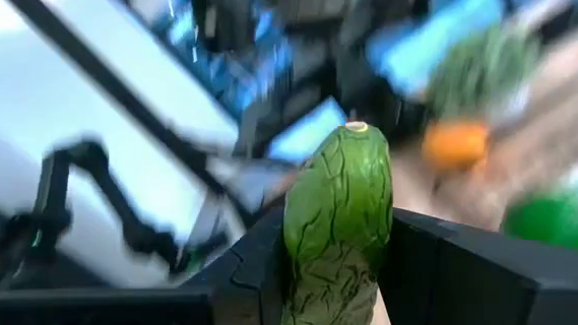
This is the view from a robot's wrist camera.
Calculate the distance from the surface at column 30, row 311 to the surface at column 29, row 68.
about 295 centimetres

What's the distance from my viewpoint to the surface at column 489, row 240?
about 6 centimetres

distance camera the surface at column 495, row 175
about 42 centimetres

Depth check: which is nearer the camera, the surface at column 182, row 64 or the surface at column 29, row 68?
the surface at column 29, row 68

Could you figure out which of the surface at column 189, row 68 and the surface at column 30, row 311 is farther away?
the surface at column 189, row 68

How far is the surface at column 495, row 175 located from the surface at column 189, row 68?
about 367 centimetres

